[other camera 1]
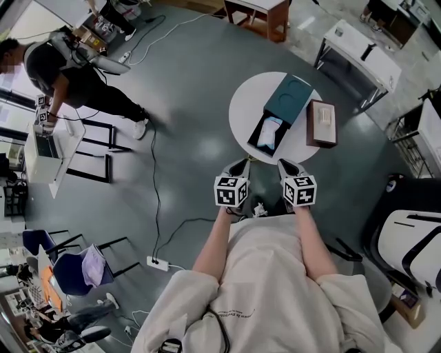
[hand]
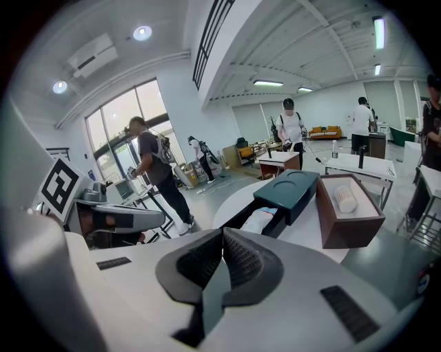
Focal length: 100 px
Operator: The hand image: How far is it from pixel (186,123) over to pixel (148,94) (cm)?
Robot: Approximately 225 centimeters.
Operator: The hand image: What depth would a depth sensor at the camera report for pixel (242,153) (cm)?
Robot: I'd estimate 412 centimeters.
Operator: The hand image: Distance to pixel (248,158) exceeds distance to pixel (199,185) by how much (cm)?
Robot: I'd say 90 centimeters.
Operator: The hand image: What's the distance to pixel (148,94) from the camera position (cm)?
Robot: About 301 centimeters.
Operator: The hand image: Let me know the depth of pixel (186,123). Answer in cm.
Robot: It's 354 centimeters away.
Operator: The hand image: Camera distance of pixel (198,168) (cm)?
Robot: It's roughly 343 centimeters from the lens.
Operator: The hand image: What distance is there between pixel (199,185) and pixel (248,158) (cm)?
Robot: roughly 225 centimeters
